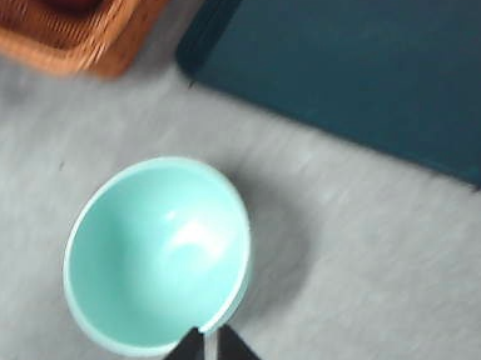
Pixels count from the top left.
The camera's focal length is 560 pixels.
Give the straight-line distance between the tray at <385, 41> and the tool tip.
32.1 centimeters
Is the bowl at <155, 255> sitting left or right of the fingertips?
left
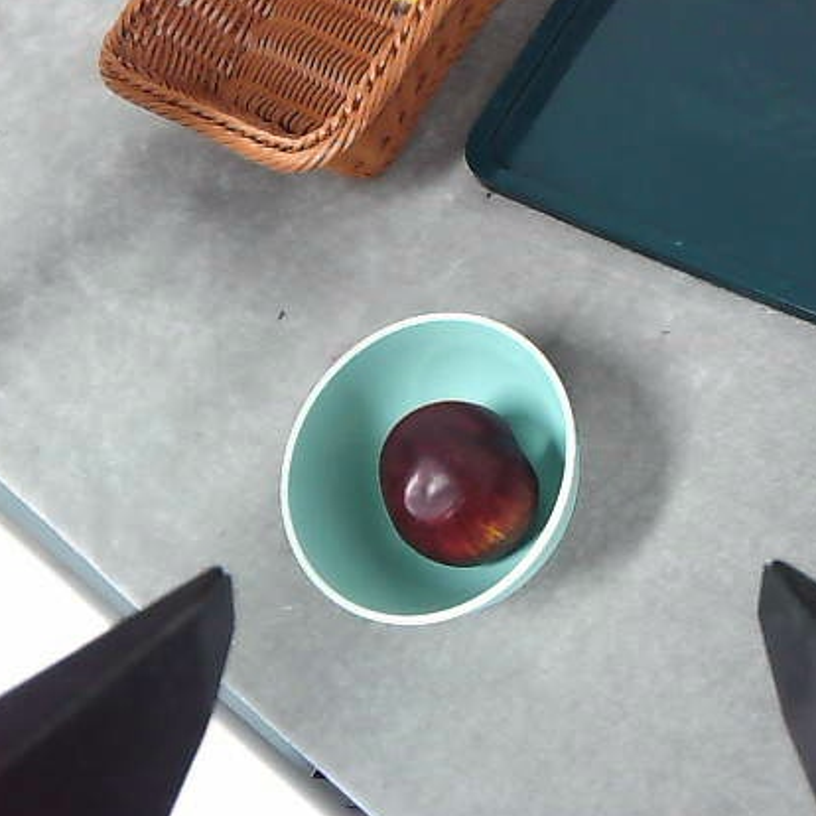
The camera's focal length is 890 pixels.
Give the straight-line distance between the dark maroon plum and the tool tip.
20.2 centimeters
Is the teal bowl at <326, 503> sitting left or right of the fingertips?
left
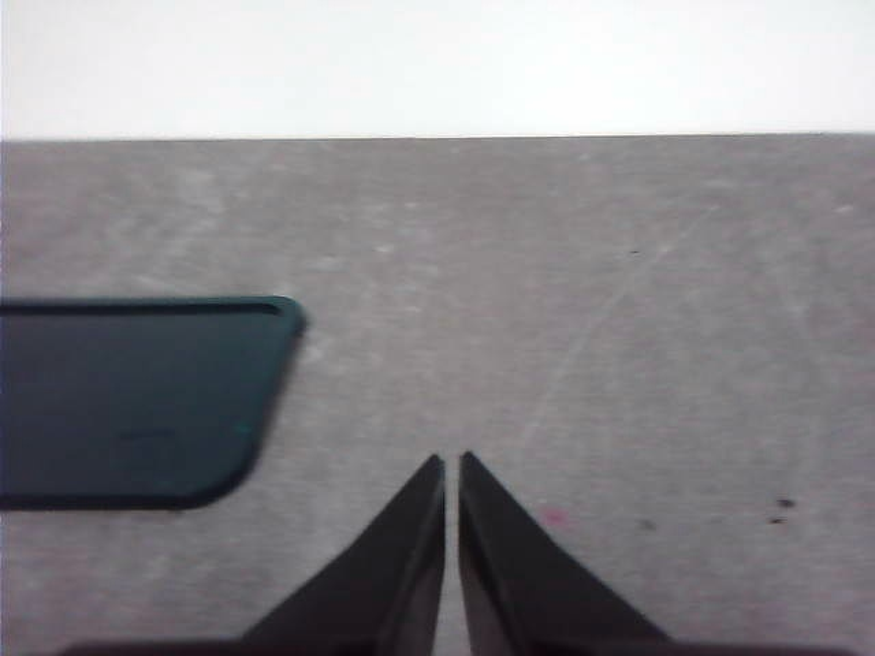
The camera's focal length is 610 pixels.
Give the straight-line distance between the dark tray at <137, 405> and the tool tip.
24.7 centimeters
